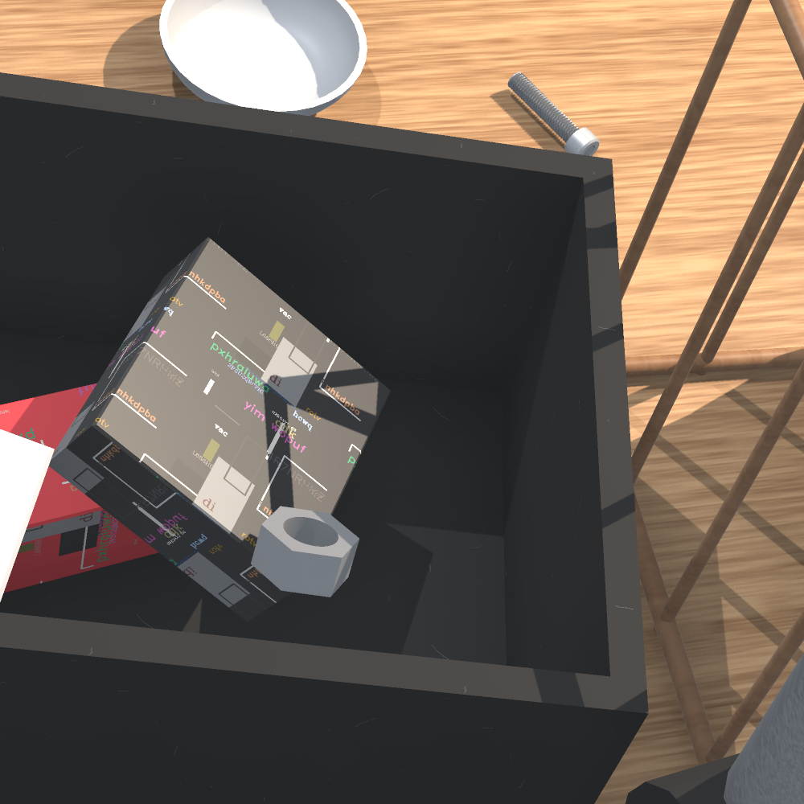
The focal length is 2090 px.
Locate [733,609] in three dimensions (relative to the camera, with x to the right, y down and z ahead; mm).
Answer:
(115, 72, 726)

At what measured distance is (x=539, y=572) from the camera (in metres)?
0.659

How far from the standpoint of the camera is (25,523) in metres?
0.577

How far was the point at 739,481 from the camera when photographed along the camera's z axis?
2.104 ft

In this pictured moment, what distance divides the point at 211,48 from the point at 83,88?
0.626ft

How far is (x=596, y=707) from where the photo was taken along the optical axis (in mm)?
552

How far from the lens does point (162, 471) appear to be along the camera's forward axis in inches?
23.94

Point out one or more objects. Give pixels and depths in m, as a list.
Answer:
- bolt (554, 117): 0.839 m
- bowl (264, 51): 0.837 m

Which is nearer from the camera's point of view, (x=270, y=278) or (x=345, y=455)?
(x=345, y=455)

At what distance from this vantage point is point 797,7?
1.942 feet

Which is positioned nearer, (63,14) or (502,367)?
(502,367)

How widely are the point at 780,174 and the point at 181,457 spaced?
7.59 inches

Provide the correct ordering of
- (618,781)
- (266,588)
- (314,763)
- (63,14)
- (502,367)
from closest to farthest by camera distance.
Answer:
(314,763) < (266,588) < (618,781) < (502,367) < (63,14)

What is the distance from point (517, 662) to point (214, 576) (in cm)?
10.9

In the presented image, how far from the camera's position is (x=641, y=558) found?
72.1cm

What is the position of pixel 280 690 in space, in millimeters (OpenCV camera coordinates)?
(-32, 75, 546)

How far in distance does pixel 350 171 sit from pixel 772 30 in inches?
12.36

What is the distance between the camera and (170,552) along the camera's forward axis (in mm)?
628
